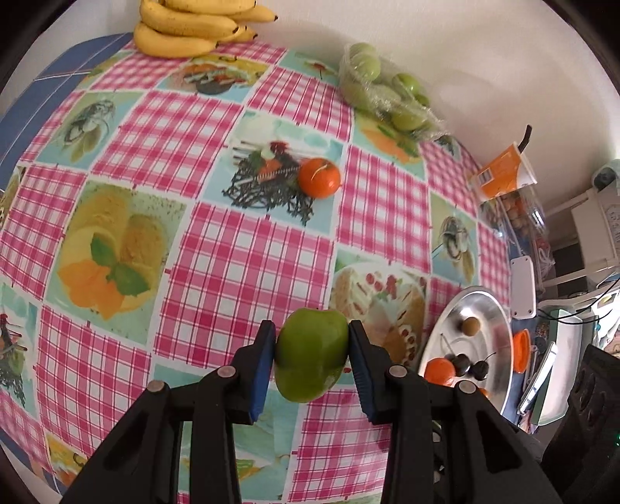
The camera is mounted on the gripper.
**If an object at the centre and the metal plate at (494, 336) were listed from right to left, would the metal plate at (494, 336) be listed after or before the centre object?**
before

**With equal real widths, which would appear wider in the image: the tangerine at (317, 175) or the green apple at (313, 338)?**
the green apple

**If an editor dragged the two together until they overlapped, respecting occlusion by depth, which of the green apple or the tangerine at (317, 175) would stay fully visible?**
the green apple

